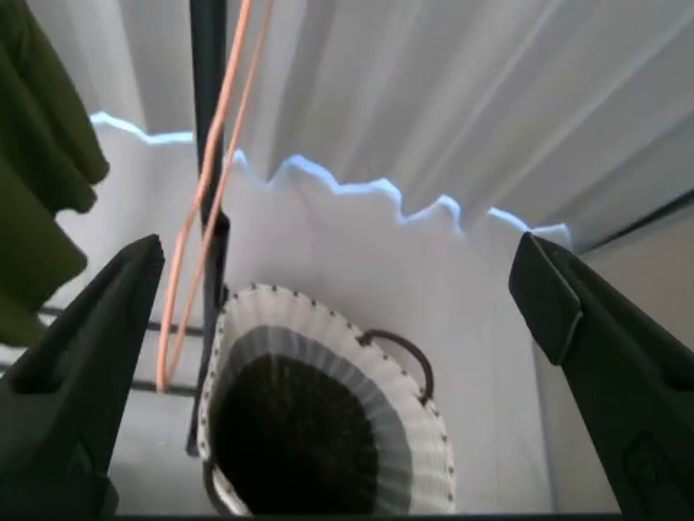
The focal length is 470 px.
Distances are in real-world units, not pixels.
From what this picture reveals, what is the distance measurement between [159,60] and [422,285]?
0.91m

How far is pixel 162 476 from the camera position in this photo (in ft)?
3.29

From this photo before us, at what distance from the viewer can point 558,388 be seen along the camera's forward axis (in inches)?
51.29

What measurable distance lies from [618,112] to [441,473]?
2.724 feet

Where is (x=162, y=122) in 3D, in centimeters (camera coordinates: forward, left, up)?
(126.4, 51.9, 38.9)

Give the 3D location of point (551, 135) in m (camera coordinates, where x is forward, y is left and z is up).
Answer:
(1.108, -0.461, 0.286)

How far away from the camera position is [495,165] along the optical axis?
1243 millimetres

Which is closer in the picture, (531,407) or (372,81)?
(372,81)

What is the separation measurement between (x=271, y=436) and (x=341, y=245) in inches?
21.55

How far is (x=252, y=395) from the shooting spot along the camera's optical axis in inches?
41.51

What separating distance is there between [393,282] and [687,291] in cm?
66.1

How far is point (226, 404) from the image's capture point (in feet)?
3.23

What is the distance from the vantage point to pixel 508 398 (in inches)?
51.70

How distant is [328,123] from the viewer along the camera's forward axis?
3.869ft

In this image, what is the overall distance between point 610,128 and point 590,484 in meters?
0.82

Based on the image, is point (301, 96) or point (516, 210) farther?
point (516, 210)

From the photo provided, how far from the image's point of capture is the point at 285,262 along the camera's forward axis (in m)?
1.27

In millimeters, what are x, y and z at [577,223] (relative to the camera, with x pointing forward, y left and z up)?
(1493, -696, 114)

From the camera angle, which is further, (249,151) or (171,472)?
(249,151)

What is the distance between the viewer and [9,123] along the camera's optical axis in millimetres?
501

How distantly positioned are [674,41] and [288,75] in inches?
28.21
